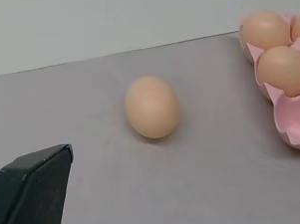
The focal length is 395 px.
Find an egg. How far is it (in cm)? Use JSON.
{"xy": [151, 107], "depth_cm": 27.5}
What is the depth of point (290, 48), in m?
0.307
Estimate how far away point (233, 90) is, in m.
0.333
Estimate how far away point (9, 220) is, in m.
0.065
